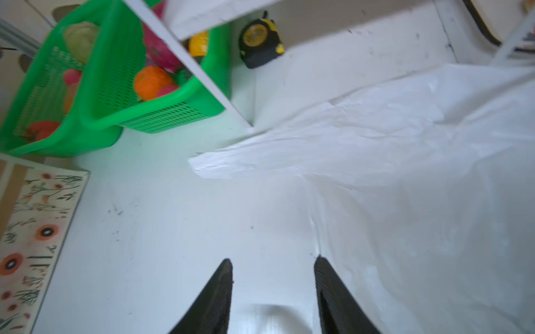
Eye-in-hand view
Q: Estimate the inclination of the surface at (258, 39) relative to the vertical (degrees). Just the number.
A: 85
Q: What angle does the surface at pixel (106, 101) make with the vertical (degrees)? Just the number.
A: 12
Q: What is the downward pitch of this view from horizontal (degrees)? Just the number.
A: 62
